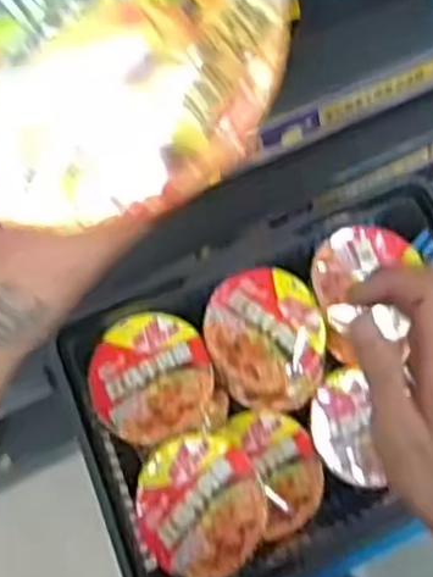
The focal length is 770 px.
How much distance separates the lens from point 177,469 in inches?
33.51

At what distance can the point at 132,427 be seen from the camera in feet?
2.850

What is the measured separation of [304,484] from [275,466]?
0.038 m

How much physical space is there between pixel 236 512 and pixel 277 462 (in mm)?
132

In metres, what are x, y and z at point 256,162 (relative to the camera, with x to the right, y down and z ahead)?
(0.040, -0.124, 0.746)

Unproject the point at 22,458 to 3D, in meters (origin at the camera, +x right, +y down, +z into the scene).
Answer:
(-0.348, 0.294, 1.444)

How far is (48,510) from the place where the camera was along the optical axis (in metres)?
1.470

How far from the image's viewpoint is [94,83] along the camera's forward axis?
22.9cm

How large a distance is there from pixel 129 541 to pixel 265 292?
0.963ft

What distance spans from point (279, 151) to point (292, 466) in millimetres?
395

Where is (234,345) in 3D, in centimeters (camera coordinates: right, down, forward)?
(2.0, 5.9, 87.6)

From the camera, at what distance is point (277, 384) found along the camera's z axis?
873mm

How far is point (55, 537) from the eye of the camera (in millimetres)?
1474

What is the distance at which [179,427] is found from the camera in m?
0.864

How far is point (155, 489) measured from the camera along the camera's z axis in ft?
2.788

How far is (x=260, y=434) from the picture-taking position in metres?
0.963

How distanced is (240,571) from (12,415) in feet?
2.371

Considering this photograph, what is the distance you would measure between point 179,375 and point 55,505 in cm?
70.7
